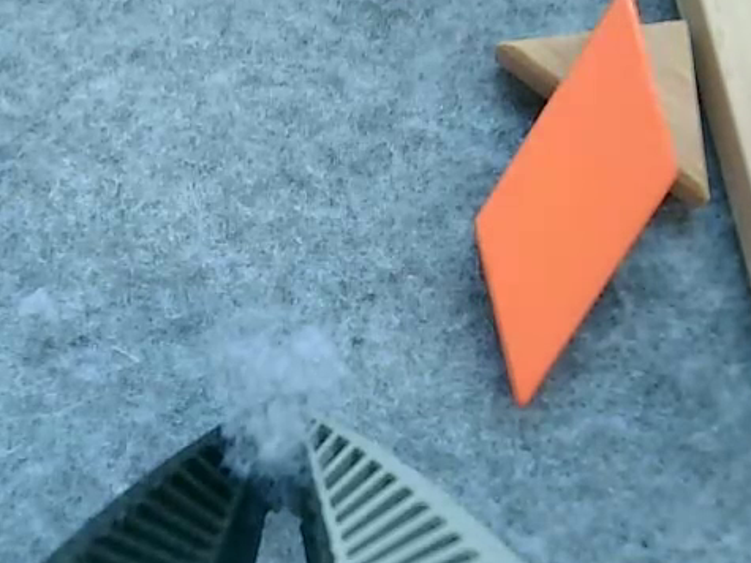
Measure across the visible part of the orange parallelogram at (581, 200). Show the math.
Physical size ≈ 2.3 cm
Edge pixels: (514, 157), (638, 236)
Size in the image = √((638 - 514)² + (236 - 157)²) = 147 px
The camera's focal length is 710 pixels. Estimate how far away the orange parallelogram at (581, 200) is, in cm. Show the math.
Depth = focal length × physical size / size in the image = 710 × 2.3 / 147 = 11.1 cm
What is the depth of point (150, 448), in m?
0.13
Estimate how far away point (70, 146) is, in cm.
13.9
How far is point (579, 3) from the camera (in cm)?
13.6
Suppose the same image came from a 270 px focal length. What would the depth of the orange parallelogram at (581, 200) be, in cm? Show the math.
Depth = focal length × physical size / size in the image = 270 × 2.3 / 147 = 4.2 cm
